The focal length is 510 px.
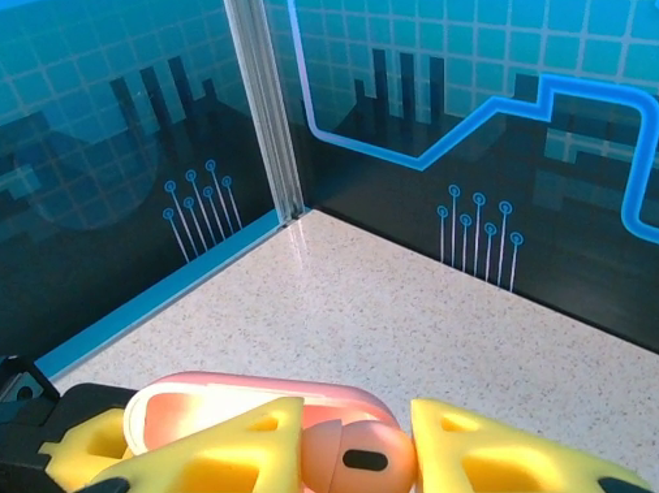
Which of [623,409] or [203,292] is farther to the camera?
[203,292]

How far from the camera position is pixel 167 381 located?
0.111 metres

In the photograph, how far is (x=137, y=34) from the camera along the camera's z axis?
660 millimetres

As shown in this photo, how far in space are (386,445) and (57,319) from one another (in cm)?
74.7

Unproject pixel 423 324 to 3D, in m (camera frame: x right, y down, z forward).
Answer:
(0.121, 0.100, 0.651)

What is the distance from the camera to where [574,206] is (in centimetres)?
54.6

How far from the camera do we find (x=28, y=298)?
2.235 ft

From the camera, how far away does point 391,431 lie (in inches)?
3.39

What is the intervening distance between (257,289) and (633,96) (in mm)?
529

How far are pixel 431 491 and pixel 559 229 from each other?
573mm

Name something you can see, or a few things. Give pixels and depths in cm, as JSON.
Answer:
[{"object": "pinkish-tan earbud", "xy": [357, 468], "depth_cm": 8.3}]

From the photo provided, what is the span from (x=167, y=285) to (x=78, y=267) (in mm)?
134

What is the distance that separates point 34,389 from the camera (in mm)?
161

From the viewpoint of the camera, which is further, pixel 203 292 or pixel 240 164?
pixel 240 164

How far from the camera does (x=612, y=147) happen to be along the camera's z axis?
0.485 metres

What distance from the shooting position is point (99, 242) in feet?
2.375

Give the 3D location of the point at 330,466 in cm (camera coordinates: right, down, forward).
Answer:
(0.0, 3.6, 8.4)
